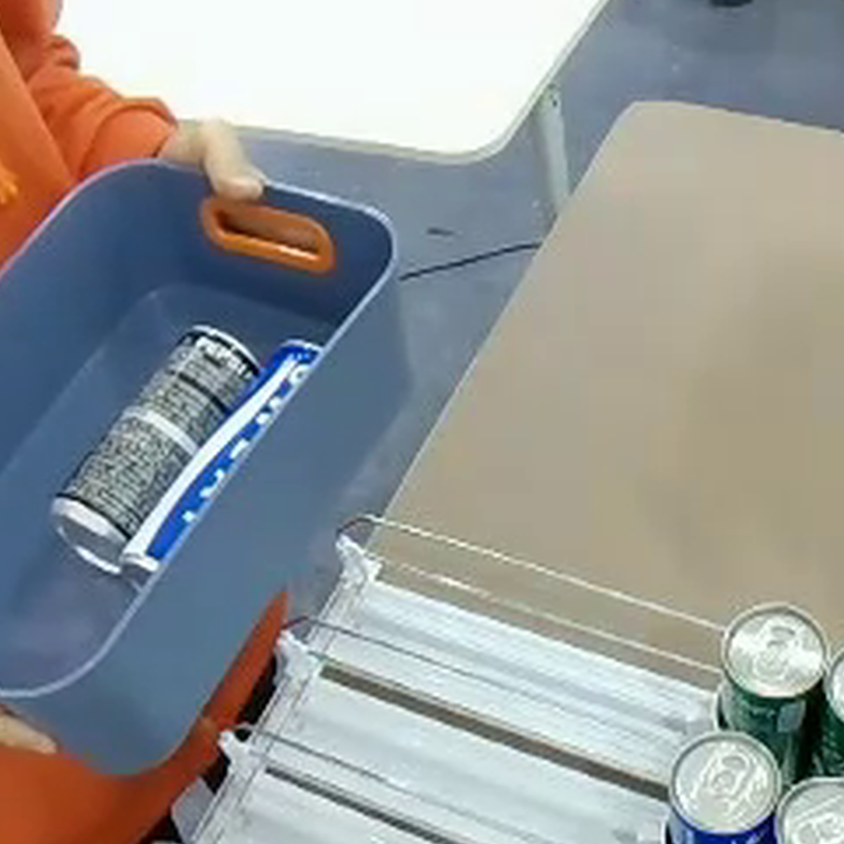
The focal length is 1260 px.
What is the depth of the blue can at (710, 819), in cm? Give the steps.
Actual span ≈ 4.8 cm
Edges: (669, 814), (773, 827)
Span in the image = √((773 − 669)² + (827 − 814)²) = 105 px
Depth = focal length × actual span / span in the image = 1260 × 4.8 / 105 = 57.6 cm
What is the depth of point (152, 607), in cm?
48.4
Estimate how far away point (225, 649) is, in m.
0.557
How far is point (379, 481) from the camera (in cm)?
201.5
